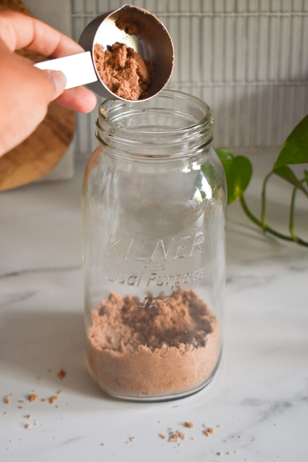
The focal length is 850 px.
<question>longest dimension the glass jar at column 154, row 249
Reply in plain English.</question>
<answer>Measured end to end, the glass jar at column 154, row 249 is approximately 0.227 meters.</answer>
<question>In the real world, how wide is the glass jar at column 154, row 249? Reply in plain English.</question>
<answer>The breadth of the glass jar at column 154, row 249 is about 0.102 meters.</answer>
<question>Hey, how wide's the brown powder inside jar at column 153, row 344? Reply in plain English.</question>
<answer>Side to side, the width of the brown powder inside jar at column 153, row 344 is about 0.098 meters.</answer>
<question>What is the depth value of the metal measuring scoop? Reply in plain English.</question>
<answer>The image puts the metal measuring scoop at a depth of 0.613 meters.</answer>
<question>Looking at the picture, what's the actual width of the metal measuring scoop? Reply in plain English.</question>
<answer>Measured across, the metal measuring scoop comes to 0.067 meters.</answer>
